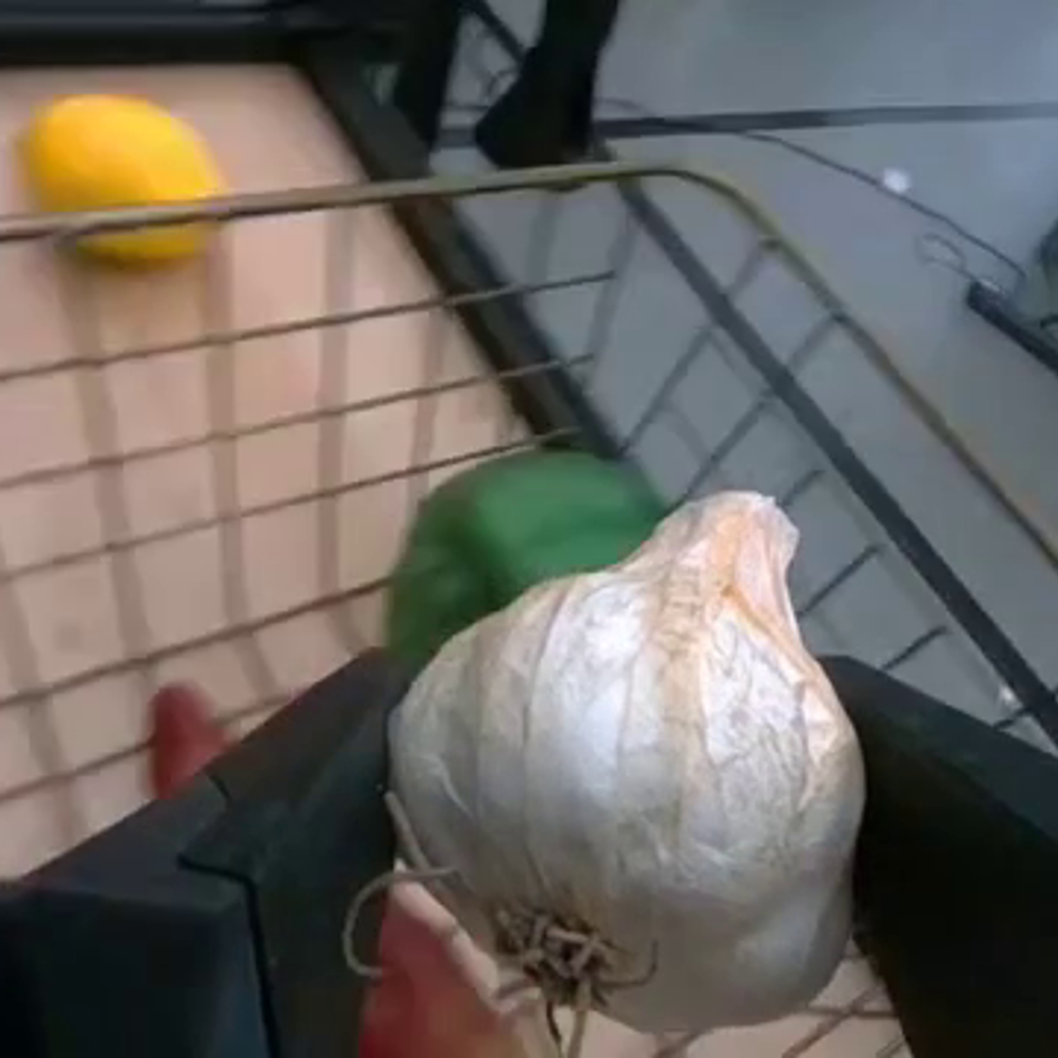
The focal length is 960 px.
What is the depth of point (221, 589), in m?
0.280
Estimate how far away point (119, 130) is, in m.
0.312
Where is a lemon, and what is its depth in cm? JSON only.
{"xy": [116, 157], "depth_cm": 31.0}
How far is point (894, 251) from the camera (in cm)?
219.6
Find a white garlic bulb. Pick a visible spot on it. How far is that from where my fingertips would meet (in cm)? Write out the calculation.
Where the fingertips would meet: pixel (621, 695), depth ≈ 10.9 cm
White garlic bulb: pixel (630, 759), depth ≈ 8.1 cm
Ahead = object depth - fingertip depth = 8.1 - 10.9 = -2.8 cm
Right of the fingertips ≈ -0.2 cm
Down from the fingertips ≈ 0.1 cm
Straight-line distance = sqrt(ahead^2 + right^2 + down^2) = sqrt((-2.8)^2 + (-0.2)^2 + 0.1^2) = 2.8 cm
